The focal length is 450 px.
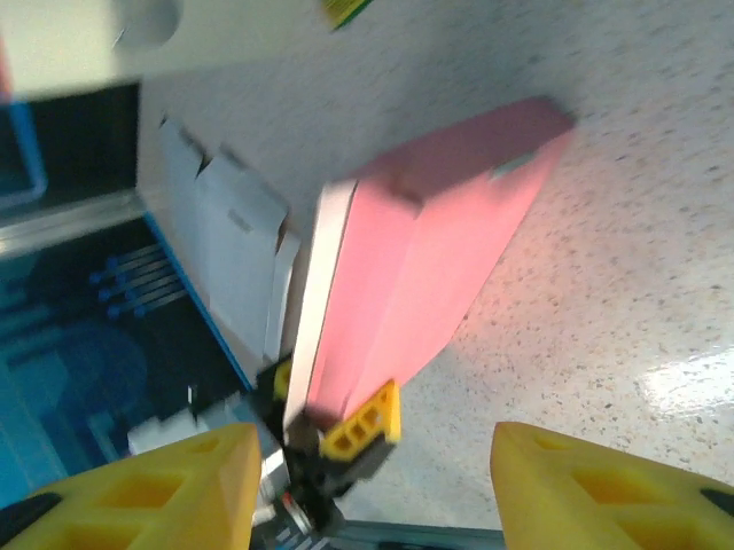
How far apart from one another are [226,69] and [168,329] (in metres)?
0.552

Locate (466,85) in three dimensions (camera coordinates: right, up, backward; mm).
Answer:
(58, 116, -267)

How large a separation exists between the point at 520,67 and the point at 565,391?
205mm

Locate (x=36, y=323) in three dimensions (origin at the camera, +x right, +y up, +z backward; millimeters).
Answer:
(-566, -75, -755)

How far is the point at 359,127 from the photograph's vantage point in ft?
1.139

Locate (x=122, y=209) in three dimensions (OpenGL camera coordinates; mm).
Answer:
(-485, 139, -877)

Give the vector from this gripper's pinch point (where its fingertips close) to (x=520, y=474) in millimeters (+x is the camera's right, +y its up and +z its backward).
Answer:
(25, 1, 16)

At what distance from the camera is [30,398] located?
0.710 meters

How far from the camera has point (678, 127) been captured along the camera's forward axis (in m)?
0.199

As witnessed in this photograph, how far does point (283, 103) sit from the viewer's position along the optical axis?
1.338 feet

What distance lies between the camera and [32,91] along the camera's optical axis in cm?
27.5

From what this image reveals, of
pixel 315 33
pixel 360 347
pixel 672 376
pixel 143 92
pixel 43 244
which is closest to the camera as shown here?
pixel 360 347

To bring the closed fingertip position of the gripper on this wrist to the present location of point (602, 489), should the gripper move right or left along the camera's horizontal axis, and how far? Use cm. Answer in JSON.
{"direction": "right", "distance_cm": 3.6}

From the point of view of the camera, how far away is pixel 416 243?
0.524 feet

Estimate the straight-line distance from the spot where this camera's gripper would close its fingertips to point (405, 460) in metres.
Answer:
0.438

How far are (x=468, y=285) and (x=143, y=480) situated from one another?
0.226 metres

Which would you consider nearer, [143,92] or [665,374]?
[665,374]

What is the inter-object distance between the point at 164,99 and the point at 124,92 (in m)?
0.118

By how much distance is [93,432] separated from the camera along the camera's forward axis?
2.390 ft

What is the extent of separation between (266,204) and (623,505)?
18.20 inches

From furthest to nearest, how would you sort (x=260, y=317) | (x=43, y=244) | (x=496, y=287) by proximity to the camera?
(x=43, y=244), (x=260, y=317), (x=496, y=287)

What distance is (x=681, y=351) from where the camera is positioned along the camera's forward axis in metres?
0.235

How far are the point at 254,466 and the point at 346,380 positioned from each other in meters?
0.137

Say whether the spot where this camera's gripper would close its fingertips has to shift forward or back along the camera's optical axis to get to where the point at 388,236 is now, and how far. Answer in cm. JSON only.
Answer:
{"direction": "forward", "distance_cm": 6.3}

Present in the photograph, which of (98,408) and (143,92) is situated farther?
(98,408)

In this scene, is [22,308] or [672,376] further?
[22,308]

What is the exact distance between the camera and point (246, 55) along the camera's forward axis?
357 millimetres
